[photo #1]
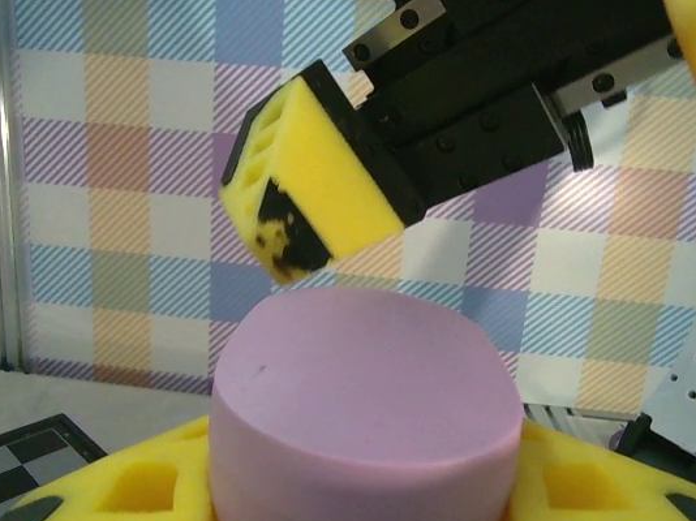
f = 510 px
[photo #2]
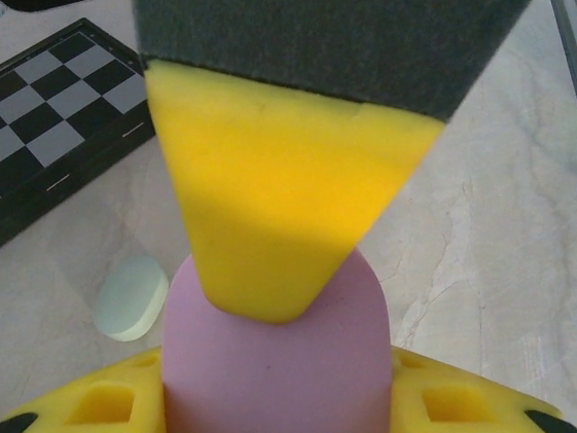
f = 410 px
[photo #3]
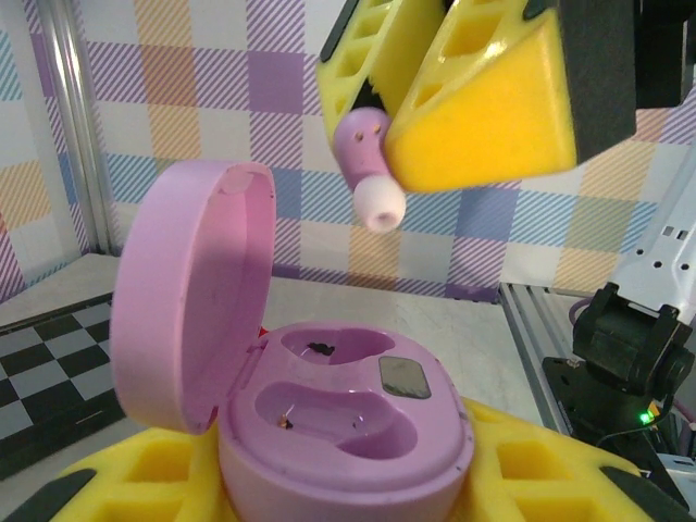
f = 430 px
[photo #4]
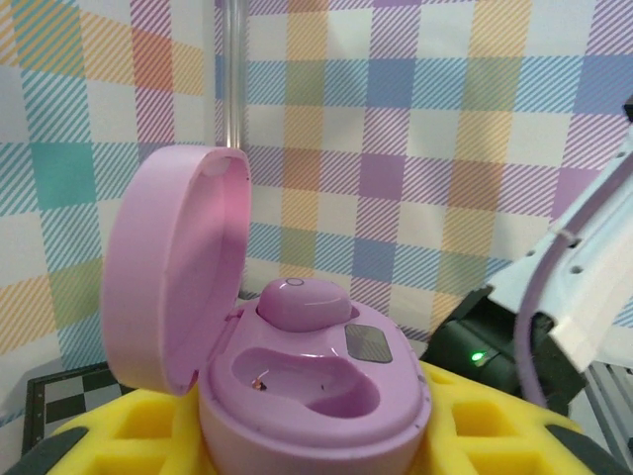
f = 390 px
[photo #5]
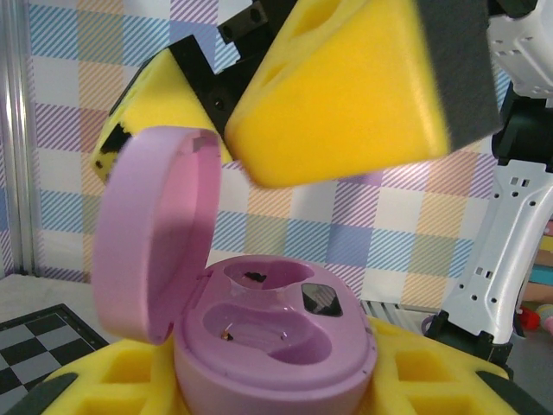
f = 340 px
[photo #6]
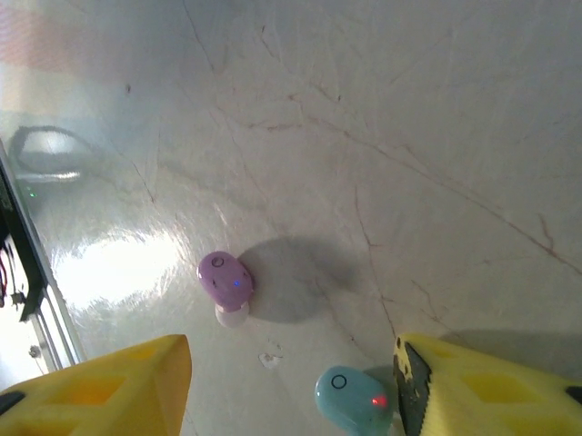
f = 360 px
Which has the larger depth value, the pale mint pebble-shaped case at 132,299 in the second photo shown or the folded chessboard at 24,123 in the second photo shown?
folded chessboard
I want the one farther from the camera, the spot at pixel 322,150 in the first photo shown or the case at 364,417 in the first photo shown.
spot at pixel 322,150 in the first photo shown
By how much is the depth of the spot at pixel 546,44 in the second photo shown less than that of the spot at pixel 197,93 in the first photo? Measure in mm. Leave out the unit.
261
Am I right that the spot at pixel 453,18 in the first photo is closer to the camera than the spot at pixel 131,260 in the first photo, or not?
yes
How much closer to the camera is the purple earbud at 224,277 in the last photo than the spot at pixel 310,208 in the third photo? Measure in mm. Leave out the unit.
617
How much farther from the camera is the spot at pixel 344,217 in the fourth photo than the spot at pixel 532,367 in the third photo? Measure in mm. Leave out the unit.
304
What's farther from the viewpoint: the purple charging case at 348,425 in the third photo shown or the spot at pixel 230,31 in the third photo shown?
spot at pixel 230,31 in the third photo shown
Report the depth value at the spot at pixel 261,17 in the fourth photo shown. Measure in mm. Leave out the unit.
799
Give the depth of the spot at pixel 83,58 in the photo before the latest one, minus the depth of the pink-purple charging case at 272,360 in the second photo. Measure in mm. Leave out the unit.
579
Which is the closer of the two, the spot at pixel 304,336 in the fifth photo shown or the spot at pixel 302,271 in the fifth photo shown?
spot at pixel 304,336 in the fifth photo shown
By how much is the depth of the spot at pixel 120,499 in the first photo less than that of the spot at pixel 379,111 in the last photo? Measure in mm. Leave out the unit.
24
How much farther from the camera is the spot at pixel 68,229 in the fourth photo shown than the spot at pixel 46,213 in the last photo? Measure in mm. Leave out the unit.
293
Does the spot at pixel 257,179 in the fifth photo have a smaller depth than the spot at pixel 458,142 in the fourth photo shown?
yes
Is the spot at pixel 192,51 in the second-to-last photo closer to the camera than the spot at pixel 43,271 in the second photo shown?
yes
